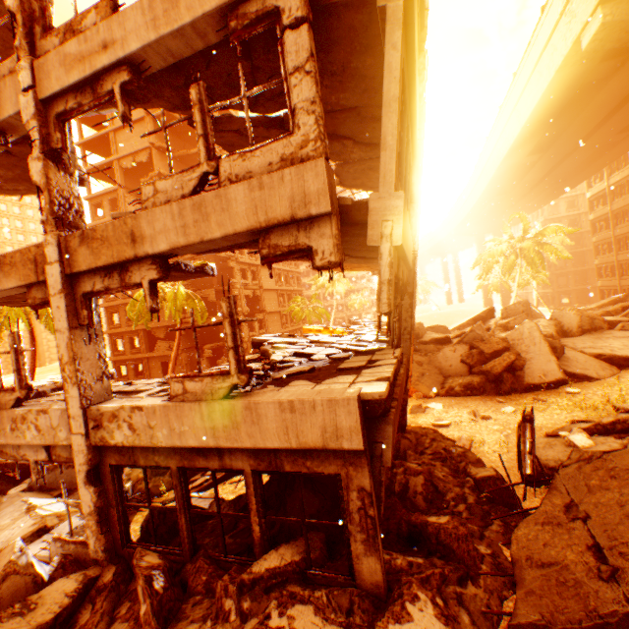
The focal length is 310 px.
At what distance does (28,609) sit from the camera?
4.32 m

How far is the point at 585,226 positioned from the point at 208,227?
6786 cm

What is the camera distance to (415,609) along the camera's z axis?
12.8ft

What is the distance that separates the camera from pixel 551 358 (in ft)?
42.8

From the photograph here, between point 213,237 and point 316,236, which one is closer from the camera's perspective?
point 316,236

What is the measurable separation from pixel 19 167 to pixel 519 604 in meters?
12.4

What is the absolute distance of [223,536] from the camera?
196 inches

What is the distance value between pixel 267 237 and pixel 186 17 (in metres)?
3.29

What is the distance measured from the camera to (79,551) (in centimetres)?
594

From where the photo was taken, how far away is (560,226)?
98.9ft

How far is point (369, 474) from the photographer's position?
4082 mm

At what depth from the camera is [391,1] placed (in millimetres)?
3955

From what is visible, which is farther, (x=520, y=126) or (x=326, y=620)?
(x=520, y=126)

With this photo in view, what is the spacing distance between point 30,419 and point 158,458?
117 inches

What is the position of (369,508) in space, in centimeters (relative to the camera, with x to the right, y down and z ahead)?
(71, 254, 411)

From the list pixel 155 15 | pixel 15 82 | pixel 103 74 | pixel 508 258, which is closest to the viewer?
pixel 155 15

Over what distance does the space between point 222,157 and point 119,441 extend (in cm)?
488

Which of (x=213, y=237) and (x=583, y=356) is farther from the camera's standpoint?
(x=583, y=356)

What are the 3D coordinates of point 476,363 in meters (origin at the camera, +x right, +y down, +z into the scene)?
(7.16, 2.16, 13.94)

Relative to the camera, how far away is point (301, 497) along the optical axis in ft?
14.8

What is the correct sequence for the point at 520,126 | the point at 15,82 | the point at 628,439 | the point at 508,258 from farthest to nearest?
the point at 508,258 → the point at 520,126 → the point at 628,439 → the point at 15,82

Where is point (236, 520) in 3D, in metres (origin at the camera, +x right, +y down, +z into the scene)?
(-1.43, 3.78, 5.77)

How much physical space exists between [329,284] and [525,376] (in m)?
45.7
